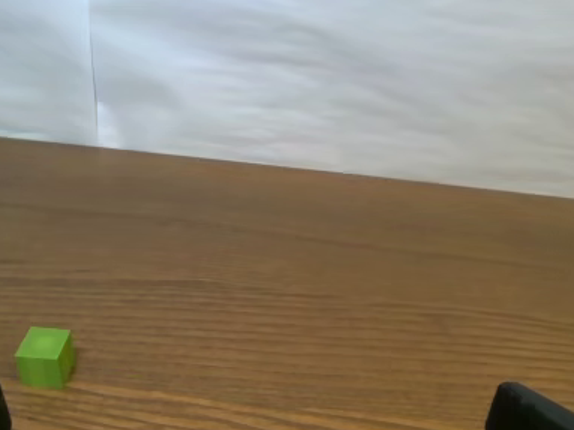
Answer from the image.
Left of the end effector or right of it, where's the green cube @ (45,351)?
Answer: From what I can see, left.
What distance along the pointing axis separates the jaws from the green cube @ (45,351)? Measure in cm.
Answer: About 16.3cm, forward only.
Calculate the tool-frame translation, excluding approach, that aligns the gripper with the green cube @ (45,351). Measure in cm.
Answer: Go 12.7cm to the left and 12.1cm down.
